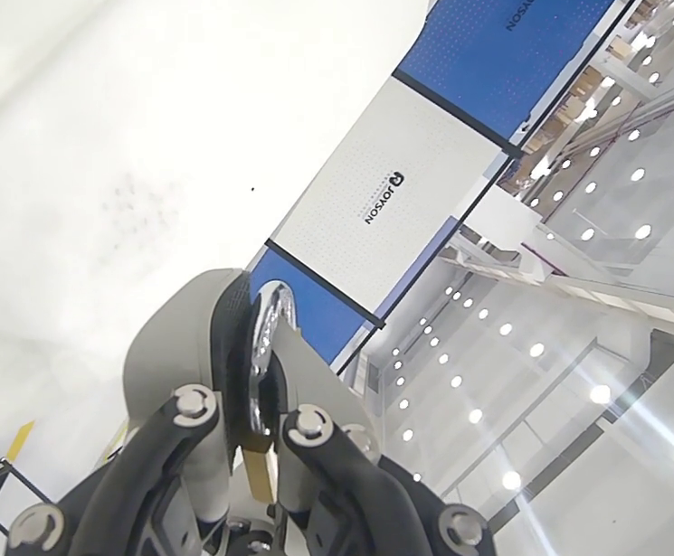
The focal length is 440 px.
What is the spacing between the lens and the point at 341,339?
324.4 centimetres

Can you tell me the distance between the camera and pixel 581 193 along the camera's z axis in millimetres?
10901

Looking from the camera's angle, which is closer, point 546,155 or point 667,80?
point 667,80

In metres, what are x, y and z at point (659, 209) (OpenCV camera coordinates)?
(6.022, -1.271, 9.104)

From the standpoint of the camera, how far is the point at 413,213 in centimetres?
309.0

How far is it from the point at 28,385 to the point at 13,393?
1.3cm

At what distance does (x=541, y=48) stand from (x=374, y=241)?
1.496 m

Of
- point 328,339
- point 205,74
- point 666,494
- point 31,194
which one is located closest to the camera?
point 31,194

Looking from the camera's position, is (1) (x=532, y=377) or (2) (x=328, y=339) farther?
(1) (x=532, y=377)

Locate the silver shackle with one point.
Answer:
[270,325]

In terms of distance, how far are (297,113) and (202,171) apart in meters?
0.143

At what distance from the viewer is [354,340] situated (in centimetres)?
325.0

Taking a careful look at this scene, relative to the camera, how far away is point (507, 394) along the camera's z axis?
10182 mm

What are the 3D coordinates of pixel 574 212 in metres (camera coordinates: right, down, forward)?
(5.298, -1.439, 10.816)

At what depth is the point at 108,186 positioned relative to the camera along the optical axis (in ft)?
0.768

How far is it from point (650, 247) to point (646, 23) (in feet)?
15.877

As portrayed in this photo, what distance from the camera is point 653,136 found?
1007.0 centimetres

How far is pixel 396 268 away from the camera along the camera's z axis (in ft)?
10.344
